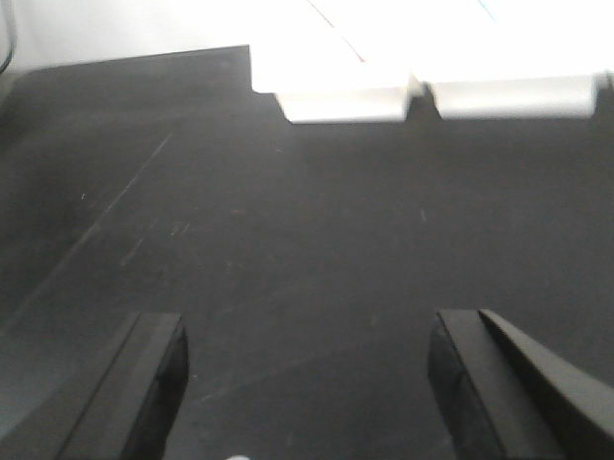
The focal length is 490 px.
### Which is nearer in depth, the spot at (310, 96) or the spot at (90, 69)?
The spot at (310, 96) is closer.

### From where this photo was taken, how far away is the spot at (345, 176), in centimeters?
About 46.2 centimetres.

### Tell me how far into the scene the spot at (472, 224) sits, measured from the camera. I need it in centimeters.
38.2 centimetres or so.

### Which is nearer to us in this shot, the spot at (579, 89) or the spot at (468, 357)?
The spot at (468, 357) is in front.

